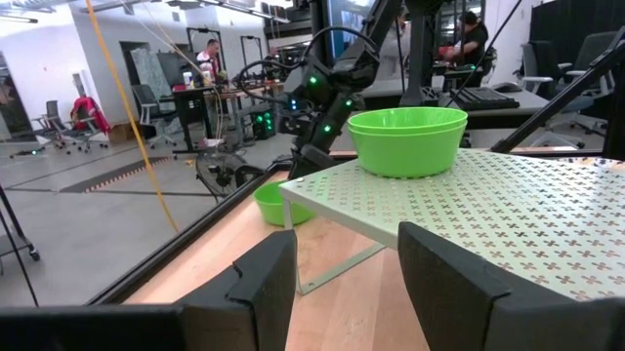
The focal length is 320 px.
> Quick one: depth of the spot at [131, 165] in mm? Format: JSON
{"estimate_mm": 4179}
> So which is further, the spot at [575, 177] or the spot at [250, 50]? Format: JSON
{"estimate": "spot at [250, 50]"}
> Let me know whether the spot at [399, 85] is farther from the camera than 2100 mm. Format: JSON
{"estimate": false}
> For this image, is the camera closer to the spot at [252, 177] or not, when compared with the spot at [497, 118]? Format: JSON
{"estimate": true}
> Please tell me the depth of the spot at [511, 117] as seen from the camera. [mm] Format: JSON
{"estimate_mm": 926}
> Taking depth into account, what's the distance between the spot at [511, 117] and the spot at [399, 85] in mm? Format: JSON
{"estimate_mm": 375}
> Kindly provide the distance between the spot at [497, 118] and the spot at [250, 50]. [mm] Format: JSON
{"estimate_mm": 4914}
